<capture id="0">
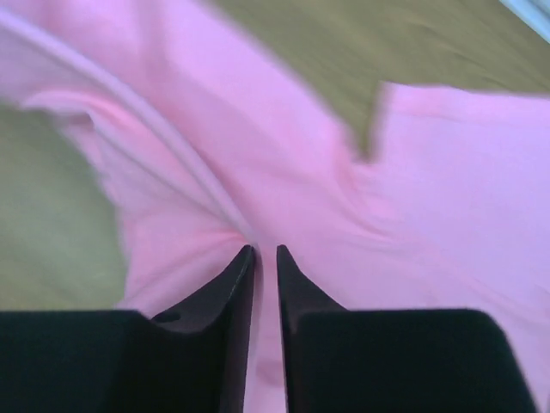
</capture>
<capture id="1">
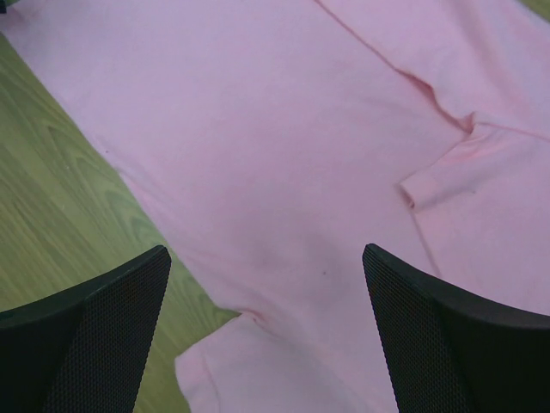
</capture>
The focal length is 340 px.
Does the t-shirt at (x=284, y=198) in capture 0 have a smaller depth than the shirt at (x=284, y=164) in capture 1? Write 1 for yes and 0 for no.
1
